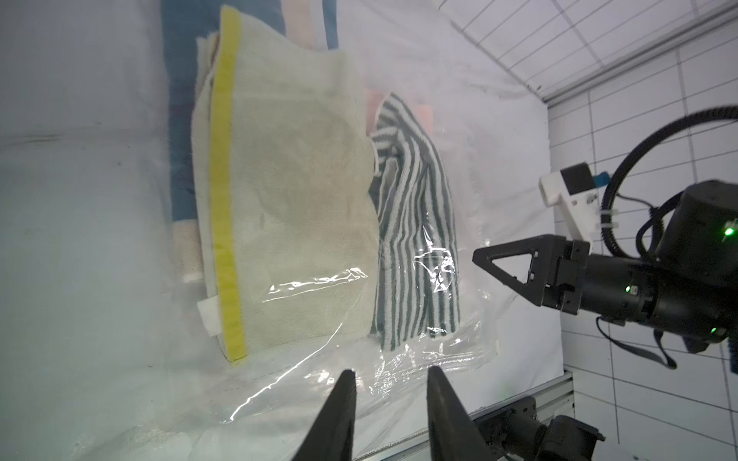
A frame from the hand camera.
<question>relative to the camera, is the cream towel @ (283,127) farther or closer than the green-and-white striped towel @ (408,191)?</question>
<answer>closer</answer>
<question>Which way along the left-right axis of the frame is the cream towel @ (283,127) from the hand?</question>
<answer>left</answer>
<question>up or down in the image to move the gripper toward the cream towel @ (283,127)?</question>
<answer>up</answer>
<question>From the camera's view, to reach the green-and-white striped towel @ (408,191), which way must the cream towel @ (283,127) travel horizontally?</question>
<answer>right</answer>
